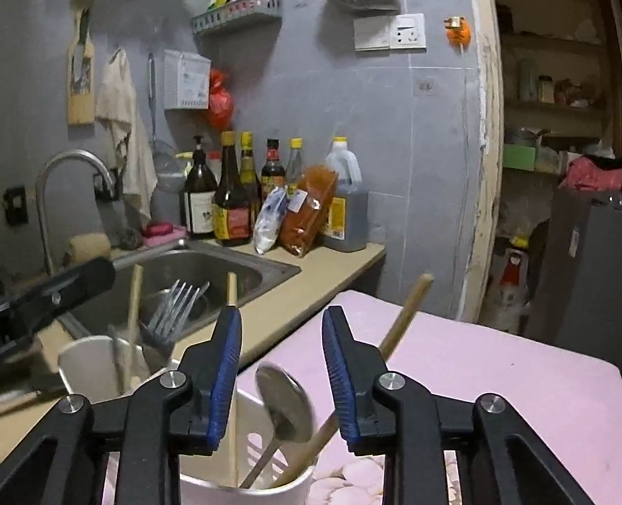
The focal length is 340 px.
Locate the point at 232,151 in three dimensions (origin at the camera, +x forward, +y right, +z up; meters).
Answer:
(0.745, -0.178, 0.231)

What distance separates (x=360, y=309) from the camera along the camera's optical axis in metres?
0.510

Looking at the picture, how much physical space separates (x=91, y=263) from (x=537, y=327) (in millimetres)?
1623

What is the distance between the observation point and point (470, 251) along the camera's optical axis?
0.721m

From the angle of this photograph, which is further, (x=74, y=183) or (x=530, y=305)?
(x=530, y=305)

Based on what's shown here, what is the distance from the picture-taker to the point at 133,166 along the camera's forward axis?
0.685 metres

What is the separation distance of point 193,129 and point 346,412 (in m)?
0.960

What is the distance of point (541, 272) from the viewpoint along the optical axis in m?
1.319

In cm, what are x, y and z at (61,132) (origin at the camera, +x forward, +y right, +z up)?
(56.4, -53.9, 25.5)

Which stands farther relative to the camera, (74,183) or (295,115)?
(295,115)

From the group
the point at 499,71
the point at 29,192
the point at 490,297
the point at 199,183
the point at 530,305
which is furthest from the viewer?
the point at 490,297

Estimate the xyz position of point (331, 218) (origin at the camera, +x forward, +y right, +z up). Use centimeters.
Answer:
(75.4, 4.6, 7.4)

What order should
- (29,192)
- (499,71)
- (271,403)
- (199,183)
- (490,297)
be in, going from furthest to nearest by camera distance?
(490,297)
(199,183)
(499,71)
(29,192)
(271,403)

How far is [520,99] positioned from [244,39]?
1520 mm

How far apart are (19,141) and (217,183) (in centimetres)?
50.0

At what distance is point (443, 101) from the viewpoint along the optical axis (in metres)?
0.646

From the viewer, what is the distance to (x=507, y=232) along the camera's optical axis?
1.747m

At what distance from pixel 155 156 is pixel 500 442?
910 millimetres

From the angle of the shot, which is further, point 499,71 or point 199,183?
point 199,183

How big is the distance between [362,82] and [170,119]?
511mm

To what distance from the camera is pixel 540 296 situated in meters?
1.279

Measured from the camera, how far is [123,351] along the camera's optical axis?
0.687 ft

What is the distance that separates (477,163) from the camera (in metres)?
0.655
